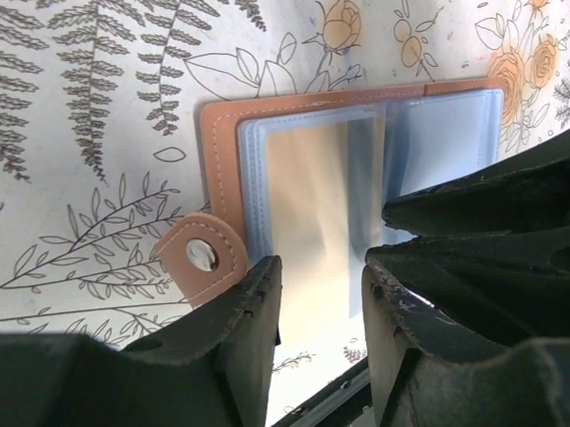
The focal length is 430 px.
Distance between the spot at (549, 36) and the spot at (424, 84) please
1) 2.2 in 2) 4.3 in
2)
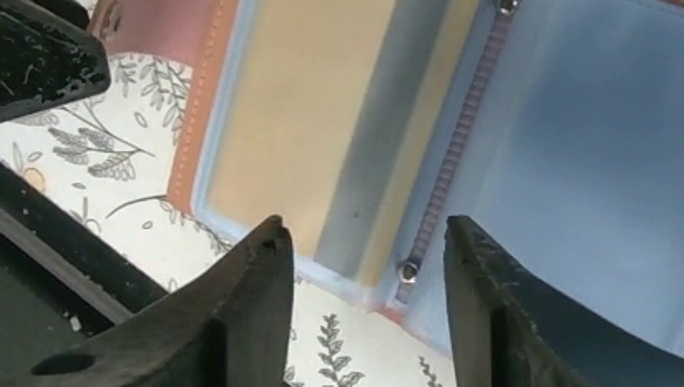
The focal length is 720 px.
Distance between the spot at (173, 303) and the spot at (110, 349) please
0.7 in
